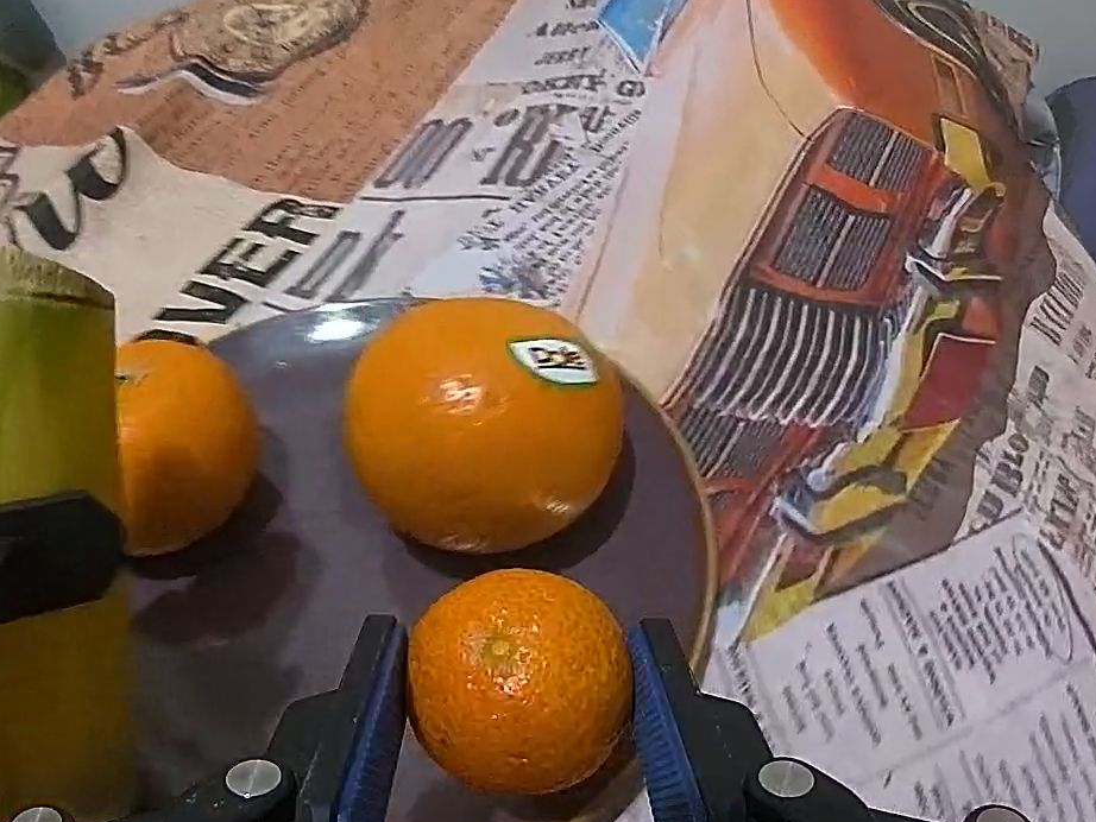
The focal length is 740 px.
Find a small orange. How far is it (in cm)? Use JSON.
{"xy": [516, 659], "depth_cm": 10.3}
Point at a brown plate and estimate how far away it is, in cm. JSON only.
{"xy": [245, 621], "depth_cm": 18.0}
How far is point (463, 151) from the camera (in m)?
0.318
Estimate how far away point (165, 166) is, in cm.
33.6
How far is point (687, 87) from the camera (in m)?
0.303
